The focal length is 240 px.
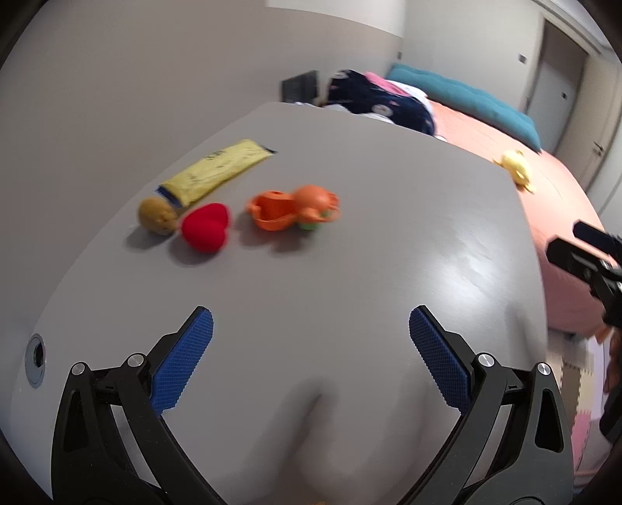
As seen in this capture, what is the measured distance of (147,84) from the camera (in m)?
0.188

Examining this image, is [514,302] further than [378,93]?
No

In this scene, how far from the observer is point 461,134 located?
1.052 meters

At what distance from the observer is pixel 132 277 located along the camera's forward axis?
0.174m

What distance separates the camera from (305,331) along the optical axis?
0.157 metres

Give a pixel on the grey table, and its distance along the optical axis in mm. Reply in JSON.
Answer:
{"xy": [350, 241], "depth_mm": 206}

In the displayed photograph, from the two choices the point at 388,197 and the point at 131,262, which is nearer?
the point at 131,262

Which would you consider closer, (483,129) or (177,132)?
(177,132)

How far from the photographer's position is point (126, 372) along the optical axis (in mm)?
54

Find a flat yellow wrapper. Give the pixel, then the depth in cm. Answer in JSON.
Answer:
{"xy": [218, 171], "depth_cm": 23.6}

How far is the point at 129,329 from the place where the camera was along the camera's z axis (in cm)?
14.4

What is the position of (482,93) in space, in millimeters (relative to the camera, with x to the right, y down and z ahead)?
(1415, -1293, 1320)

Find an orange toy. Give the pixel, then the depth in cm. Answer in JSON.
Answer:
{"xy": [296, 208], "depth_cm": 19.5}

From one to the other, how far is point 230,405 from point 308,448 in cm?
5.5

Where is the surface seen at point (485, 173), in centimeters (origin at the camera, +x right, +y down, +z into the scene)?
(27.9, -12.1, 30.2)

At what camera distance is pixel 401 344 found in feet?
0.494

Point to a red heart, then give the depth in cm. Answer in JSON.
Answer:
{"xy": [206, 227], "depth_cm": 17.9}

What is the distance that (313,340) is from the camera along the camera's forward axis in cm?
15.3

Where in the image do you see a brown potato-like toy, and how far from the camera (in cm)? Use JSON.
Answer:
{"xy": [156, 216], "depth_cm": 18.3}

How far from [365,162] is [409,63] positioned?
277.7cm

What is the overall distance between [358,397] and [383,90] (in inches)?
26.33

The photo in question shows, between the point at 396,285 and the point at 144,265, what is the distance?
0.221m
